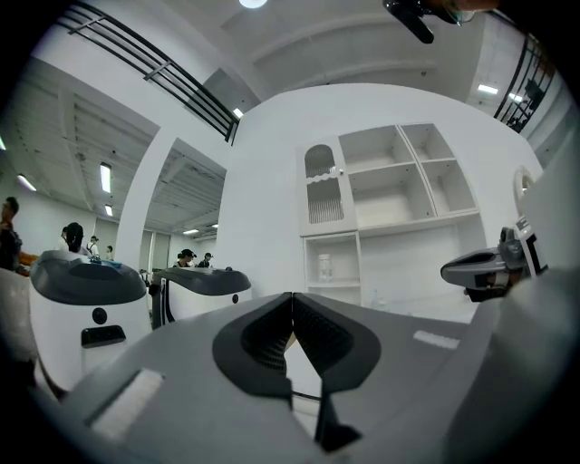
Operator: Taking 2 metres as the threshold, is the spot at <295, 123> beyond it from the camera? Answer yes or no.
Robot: No.
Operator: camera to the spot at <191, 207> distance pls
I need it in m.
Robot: 3.05 metres.
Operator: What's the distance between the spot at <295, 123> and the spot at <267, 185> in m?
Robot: 0.77 metres.
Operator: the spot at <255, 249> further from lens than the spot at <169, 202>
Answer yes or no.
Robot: No.
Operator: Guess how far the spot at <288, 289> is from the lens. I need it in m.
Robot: 0.93 metres.
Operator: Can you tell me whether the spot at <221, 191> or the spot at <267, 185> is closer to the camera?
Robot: The spot at <267, 185>.
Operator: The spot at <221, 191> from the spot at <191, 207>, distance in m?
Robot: 1.28 metres.
